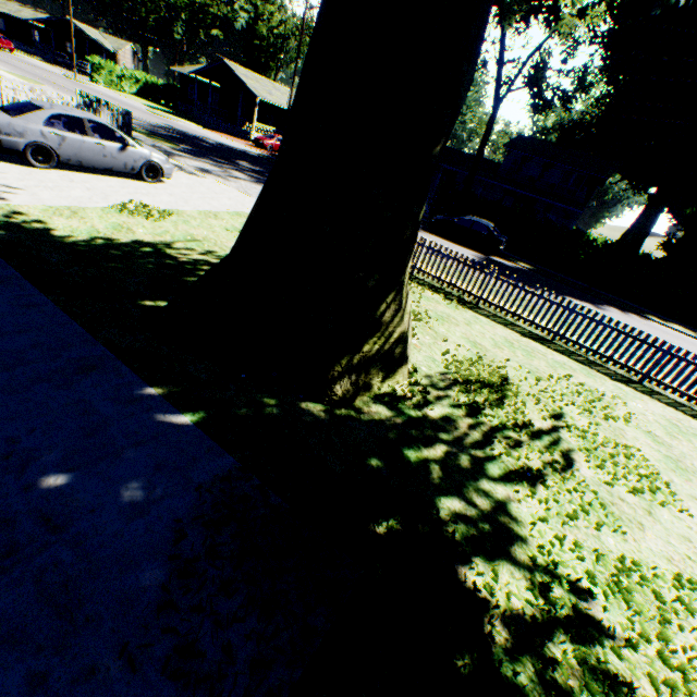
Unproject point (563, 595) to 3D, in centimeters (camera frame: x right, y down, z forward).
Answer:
(219, 251, 355)

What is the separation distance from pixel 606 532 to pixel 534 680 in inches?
98.8

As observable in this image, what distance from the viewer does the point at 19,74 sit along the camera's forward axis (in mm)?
27641

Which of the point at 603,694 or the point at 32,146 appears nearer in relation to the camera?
the point at 603,694

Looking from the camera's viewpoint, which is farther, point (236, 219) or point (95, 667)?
point (236, 219)

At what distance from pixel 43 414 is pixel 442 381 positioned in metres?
5.80

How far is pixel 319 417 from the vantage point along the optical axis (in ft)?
15.7

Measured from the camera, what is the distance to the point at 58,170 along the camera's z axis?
413 inches

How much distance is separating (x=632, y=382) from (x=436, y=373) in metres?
6.87

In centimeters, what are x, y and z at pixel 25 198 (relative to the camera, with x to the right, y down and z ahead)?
(-744, -345, 803)

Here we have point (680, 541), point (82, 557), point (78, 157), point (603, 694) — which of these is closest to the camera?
point (82, 557)

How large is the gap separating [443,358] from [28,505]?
6.65m

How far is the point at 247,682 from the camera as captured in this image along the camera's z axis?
2.37 metres

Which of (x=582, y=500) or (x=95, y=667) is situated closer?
(x=95, y=667)

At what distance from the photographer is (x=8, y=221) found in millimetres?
6863

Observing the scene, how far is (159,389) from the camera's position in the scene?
171 inches

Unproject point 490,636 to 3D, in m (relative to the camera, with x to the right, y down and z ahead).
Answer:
(1.24, 2.52, 3.05)

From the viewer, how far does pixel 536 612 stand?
133 inches

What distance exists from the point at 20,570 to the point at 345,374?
364 centimetres

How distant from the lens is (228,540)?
122 inches

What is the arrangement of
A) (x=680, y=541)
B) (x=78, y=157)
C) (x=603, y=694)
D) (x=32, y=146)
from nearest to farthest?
1. (x=603, y=694)
2. (x=680, y=541)
3. (x=32, y=146)
4. (x=78, y=157)

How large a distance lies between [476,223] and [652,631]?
21.2 m

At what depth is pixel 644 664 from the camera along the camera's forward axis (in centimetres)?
326
